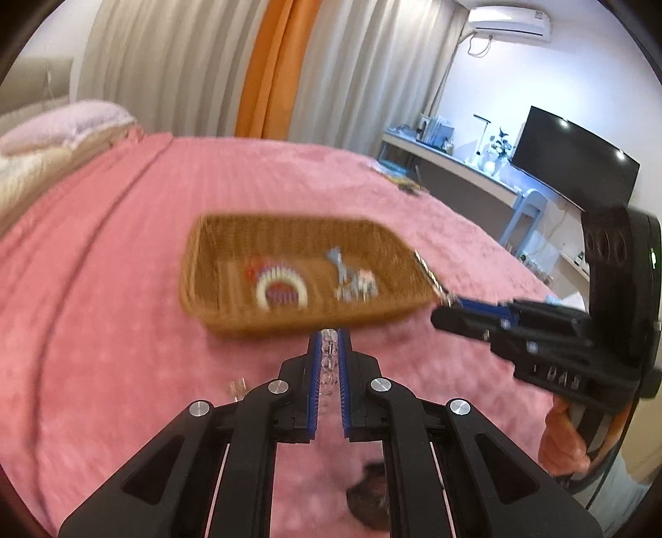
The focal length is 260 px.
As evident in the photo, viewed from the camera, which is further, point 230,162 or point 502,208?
point 502,208

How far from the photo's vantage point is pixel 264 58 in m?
1.289

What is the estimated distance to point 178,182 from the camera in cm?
51.4

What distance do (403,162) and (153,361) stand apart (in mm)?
2573

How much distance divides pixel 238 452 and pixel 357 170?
107.5cm

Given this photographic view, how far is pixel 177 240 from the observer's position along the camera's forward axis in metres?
0.333

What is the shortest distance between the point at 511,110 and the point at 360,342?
7.329 feet

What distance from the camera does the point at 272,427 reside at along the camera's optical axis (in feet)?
0.205

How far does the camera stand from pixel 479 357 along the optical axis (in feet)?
0.934

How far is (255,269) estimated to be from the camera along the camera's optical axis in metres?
0.312

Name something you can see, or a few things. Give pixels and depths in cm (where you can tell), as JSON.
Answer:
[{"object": "pink bed", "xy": [124, 248], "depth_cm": 28.2}, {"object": "clear bead chain", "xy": [329, 356]}]

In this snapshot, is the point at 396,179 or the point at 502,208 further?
the point at 502,208

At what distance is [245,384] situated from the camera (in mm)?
197

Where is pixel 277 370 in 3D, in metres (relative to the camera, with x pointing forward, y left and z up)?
(0.219, 0.049, -0.088)

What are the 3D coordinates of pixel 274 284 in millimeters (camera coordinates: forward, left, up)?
(268, 60, -12)

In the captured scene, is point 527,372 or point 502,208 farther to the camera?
point 502,208

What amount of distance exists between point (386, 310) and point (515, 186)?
1.953 metres

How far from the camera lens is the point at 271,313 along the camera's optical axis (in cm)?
19.5
